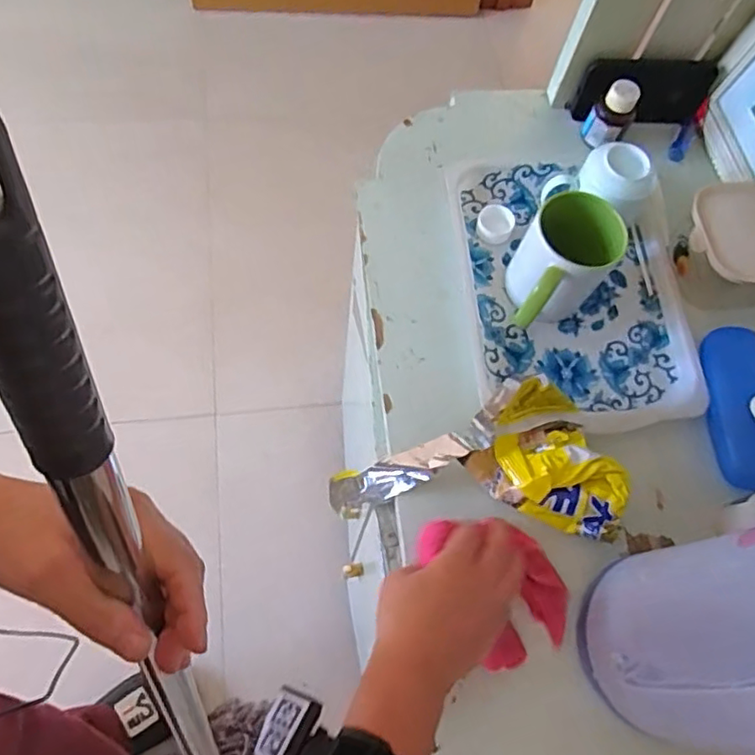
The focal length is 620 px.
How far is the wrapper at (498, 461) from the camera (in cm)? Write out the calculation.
Endpoints: (331, 478), (627, 504)
Physical size ~ 25.1 cm
Size in pixels = sqrt((627 - 331)**2 + (504 - 478)**2) = 297 px
Depth = focal length * physical size / size in pixels = 620 * 25.1 / 297 = 52.4 cm
